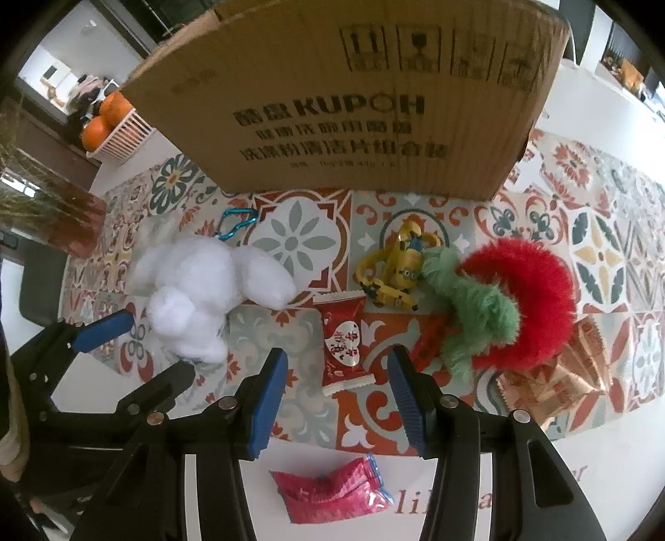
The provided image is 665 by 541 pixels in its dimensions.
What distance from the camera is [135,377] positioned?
20.9cm

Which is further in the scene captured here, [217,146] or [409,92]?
[217,146]

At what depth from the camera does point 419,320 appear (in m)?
0.16

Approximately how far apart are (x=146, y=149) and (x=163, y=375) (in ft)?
1.38

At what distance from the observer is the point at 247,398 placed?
0.08m

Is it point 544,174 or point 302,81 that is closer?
point 302,81

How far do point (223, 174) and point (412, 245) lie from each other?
156mm

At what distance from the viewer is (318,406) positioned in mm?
164

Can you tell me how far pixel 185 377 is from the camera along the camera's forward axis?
12.0 centimetres

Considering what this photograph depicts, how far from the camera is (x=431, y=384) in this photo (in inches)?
3.43

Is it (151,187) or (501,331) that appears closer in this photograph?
(501,331)

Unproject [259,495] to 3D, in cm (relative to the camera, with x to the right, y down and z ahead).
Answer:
(-6.5, 17.6, 15.6)

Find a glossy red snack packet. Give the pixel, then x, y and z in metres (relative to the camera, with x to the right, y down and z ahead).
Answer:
(344, 341), at (0.005, 0.033, 0.151)

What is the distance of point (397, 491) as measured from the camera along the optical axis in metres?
0.14

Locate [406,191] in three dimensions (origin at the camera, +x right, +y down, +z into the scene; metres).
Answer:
(0.052, -0.071, 0.177)

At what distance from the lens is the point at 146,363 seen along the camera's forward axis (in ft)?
0.68

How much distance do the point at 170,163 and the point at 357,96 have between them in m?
0.30

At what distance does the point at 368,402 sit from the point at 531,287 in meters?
0.12
